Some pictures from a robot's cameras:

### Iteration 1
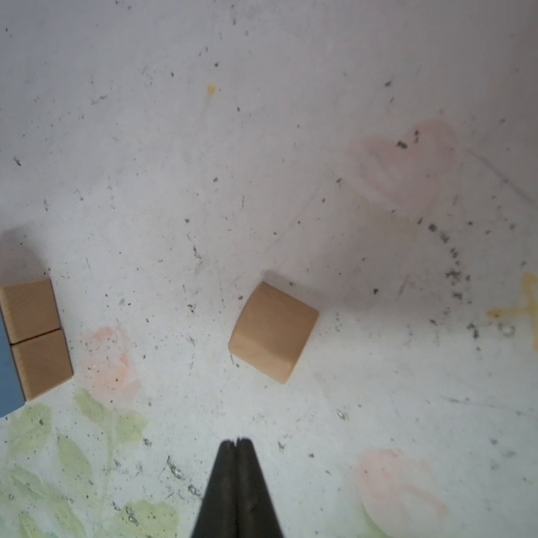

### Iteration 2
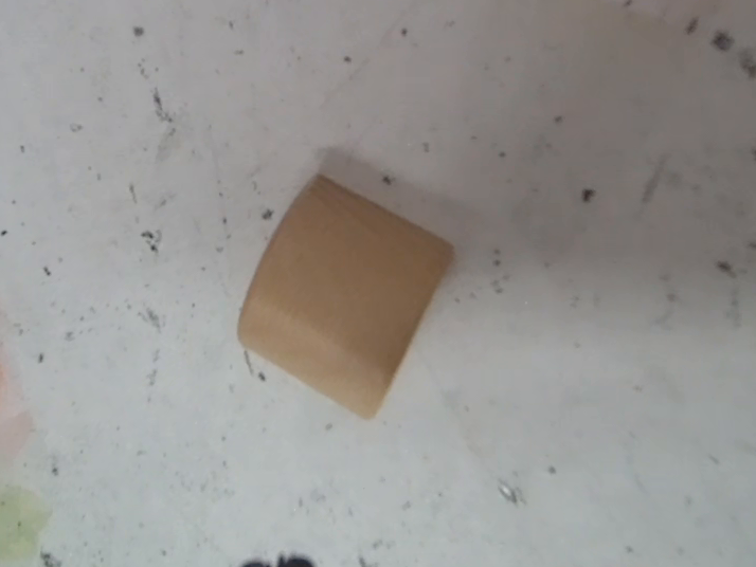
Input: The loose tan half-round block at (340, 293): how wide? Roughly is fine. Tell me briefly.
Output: About 3 cm across.
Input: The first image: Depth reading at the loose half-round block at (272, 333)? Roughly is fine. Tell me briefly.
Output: The depth is 12 cm.
